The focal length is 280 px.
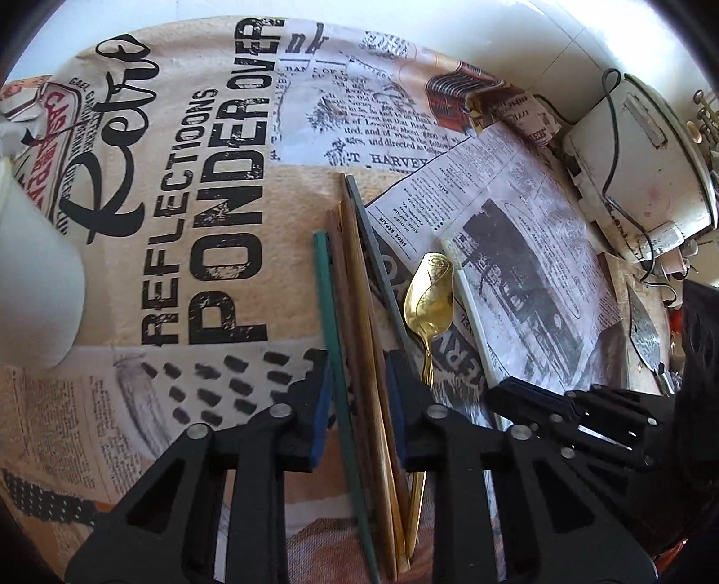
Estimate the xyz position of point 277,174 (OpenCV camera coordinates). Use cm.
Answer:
(-5.1, -7.2, 15.7)

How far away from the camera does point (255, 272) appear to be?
13.6cm

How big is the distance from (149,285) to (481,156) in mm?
287

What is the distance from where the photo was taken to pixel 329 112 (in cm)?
18.6

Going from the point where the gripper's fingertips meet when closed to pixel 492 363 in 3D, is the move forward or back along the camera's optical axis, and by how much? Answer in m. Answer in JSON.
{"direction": "forward", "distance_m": 0.027}

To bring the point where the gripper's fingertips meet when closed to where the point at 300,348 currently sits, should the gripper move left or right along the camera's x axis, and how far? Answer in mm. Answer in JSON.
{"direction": "left", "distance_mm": 29}

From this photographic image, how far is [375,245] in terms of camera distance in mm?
160

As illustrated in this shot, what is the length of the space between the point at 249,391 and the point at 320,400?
5.2 cm

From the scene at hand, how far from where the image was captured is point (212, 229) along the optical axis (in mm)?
135

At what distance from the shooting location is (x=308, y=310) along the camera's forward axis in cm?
13.8

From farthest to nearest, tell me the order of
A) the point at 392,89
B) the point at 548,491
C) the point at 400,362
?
the point at 392,89 > the point at 400,362 > the point at 548,491

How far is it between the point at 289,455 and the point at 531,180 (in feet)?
1.070

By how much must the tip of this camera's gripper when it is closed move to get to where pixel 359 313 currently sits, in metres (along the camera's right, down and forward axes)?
(0.000, -0.022, 0.012)

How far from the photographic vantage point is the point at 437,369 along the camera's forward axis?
0.487 ft

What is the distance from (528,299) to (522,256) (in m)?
0.037

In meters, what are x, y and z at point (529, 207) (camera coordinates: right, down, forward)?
(0.165, -0.080, 0.226)

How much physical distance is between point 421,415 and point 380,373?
0.057 meters

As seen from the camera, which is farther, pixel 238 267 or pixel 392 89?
pixel 392 89

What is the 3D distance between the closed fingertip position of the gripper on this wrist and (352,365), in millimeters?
7

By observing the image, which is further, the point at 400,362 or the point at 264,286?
the point at 264,286

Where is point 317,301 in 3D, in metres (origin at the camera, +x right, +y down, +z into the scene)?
(-0.022, 0.006, 0.141)

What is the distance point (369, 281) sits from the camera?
0.500ft

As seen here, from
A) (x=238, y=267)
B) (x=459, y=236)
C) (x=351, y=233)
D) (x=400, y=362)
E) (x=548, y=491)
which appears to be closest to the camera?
(x=548, y=491)

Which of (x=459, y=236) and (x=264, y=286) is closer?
(x=264, y=286)

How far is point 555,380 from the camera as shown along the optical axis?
0.571ft

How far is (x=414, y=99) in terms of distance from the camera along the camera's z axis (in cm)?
23.1

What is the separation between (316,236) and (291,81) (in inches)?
6.56
